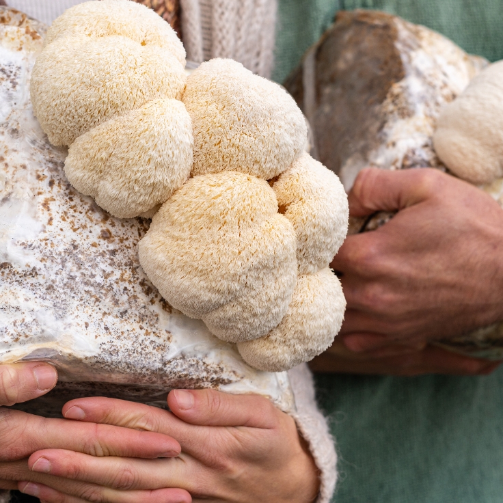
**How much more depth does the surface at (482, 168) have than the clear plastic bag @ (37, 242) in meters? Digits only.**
0.142

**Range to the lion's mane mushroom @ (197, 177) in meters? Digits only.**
0.425

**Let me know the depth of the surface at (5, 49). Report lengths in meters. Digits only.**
0.478

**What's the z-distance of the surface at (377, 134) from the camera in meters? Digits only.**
0.598

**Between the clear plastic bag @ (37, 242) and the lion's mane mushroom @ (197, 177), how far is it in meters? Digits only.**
0.091

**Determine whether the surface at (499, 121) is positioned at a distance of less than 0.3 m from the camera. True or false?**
false

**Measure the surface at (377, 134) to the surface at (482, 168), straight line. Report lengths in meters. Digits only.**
0.075

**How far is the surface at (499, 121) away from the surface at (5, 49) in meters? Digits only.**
0.309

